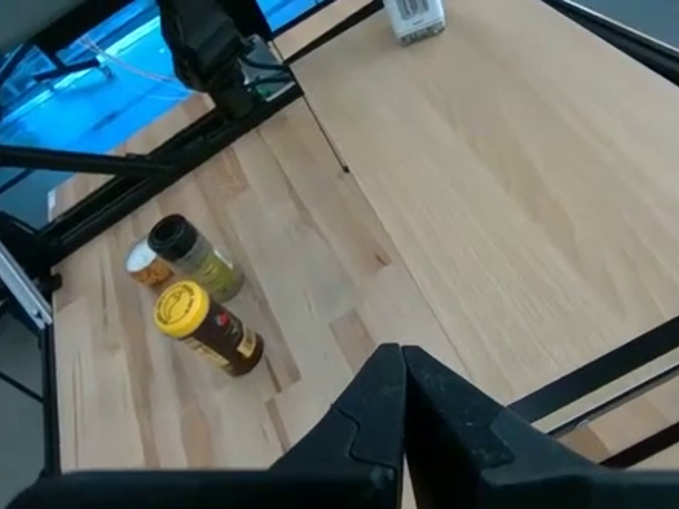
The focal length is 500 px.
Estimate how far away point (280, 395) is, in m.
0.46
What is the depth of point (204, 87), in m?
0.66
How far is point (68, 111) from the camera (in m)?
2.83
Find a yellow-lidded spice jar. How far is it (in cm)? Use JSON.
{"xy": [193, 318], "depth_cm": 41.1}
